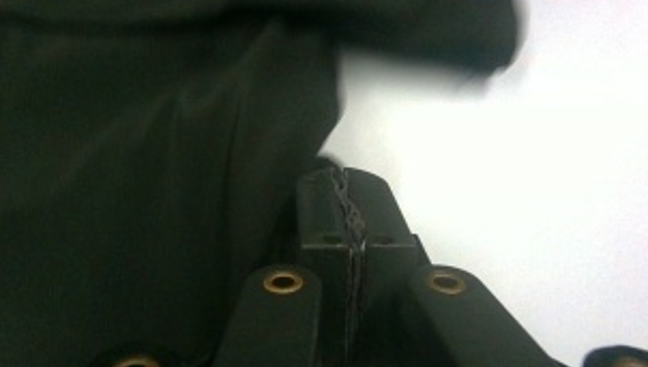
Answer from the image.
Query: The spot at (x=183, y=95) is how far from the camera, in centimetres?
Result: 16.7
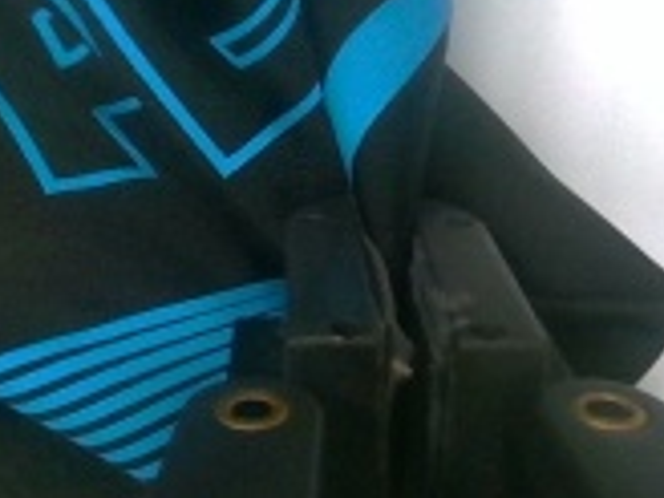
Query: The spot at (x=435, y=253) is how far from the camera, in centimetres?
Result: 9.4
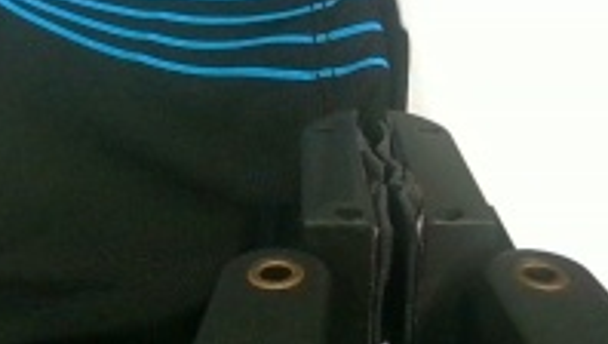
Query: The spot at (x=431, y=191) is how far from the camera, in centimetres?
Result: 8.7
